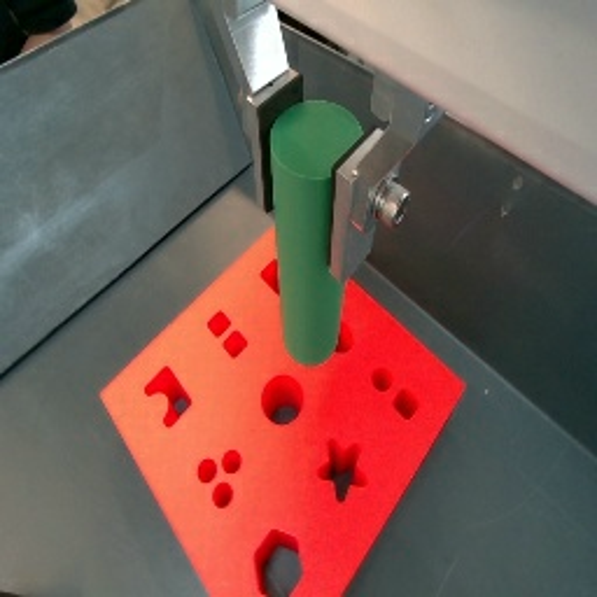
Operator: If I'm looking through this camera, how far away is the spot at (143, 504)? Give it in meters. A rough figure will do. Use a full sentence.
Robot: The camera sees the spot at (143, 504) at a depth of 0.33m.
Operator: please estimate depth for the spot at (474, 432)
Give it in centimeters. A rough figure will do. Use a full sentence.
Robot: In this image, the depth of the spot at (474, 432) is roughly 34cm.
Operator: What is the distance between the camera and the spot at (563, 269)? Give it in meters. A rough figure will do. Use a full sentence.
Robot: In this image, the depth of the spot at (563, 269) is roughly 0.30m.
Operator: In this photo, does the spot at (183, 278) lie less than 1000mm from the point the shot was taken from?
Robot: yes
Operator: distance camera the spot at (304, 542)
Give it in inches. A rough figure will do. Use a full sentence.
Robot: The z-distance from the camera to the spot at (304, 542) is 10in.
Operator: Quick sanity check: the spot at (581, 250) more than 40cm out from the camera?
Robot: no
